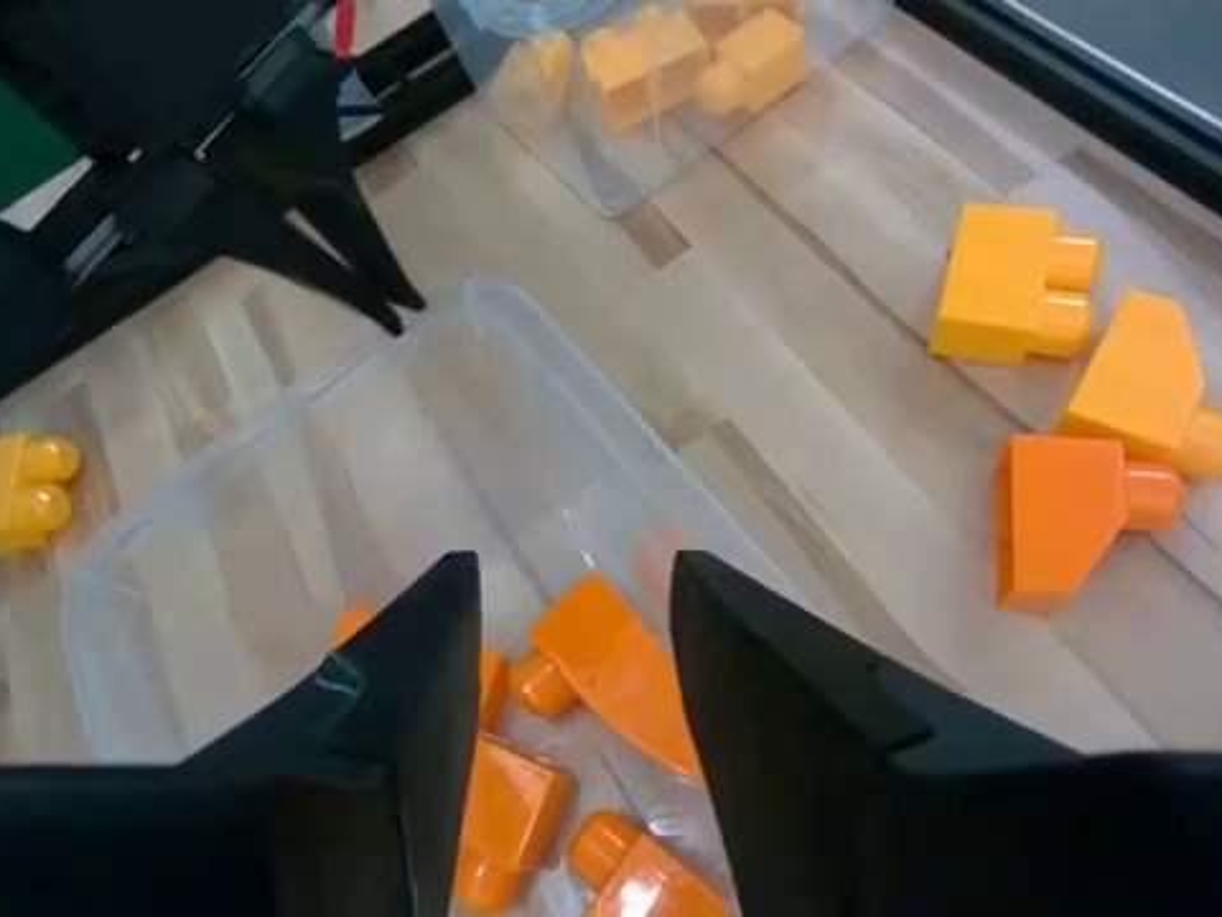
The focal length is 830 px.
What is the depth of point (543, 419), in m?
0.424
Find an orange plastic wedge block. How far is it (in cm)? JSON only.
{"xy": [1075, 495], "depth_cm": 30.5}
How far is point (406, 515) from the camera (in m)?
0.421
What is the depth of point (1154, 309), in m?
0.326
